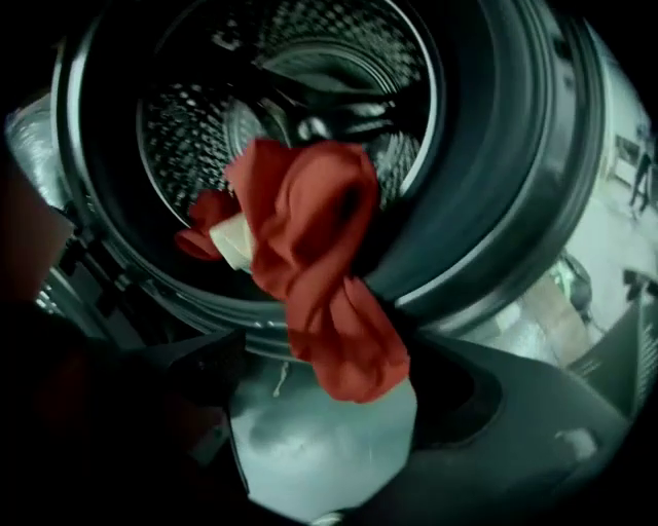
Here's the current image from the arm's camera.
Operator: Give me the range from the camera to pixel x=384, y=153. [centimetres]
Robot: Approximately 37.5 cm.
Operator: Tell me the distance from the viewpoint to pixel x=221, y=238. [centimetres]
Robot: Approximately 13.1 cm.
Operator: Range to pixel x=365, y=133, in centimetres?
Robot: Approximately 35.1 cm.
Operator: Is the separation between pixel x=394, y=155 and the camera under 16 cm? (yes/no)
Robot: No.
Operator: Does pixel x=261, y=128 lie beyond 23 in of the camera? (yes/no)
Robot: No.
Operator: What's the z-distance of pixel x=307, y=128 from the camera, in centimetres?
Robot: Approximately 37.2 cm.
